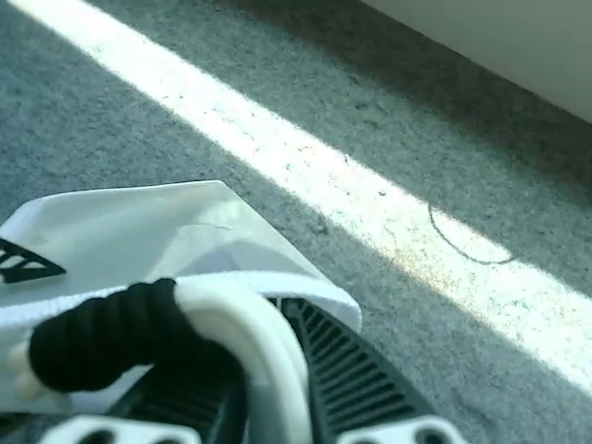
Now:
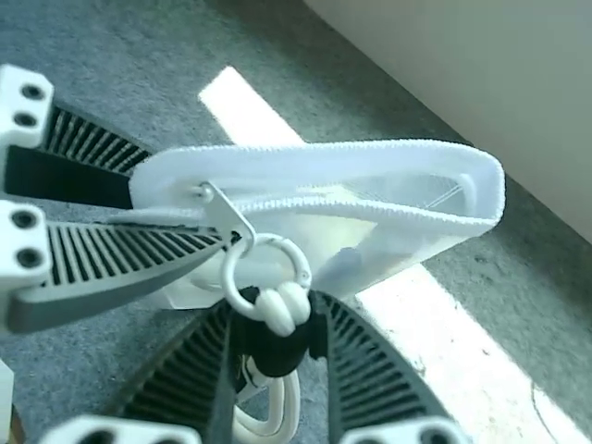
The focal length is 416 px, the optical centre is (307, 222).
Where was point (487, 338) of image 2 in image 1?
[380, 179]
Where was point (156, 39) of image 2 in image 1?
out of view
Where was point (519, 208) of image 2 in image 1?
[391, 41]
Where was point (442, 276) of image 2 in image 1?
[326, 134]
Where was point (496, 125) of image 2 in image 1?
out of view
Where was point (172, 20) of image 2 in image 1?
out of view
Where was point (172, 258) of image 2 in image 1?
moved
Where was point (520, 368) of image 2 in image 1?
[415, 197]
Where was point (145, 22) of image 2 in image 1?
out of view
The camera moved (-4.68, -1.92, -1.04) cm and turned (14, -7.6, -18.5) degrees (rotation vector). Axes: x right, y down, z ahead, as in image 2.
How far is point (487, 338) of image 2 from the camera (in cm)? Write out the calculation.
Match in image 1: (380, 179)
Lens distortion: small
Corrected for the turn = (380, 179) rotated by (-14, 7.6, 18.5) degrees = (433, 316)
Disparity in x = 433 - 487 = -54 px
Pixels from centre = 433 - 307 = 126 px
Depth = (focal length * move right - pixels from centre * move ahead) / disparity = (416 * (-4.68) - 126 * (-1.04)) / (-54) = (-1946.88 - (-131.04)) / (-54) = -1815.84 / (-54) = 33.6 cm
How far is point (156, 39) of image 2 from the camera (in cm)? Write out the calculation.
Match in image 1: out of view, so can't triangulate
Depth by eye ~ 49.4 cm
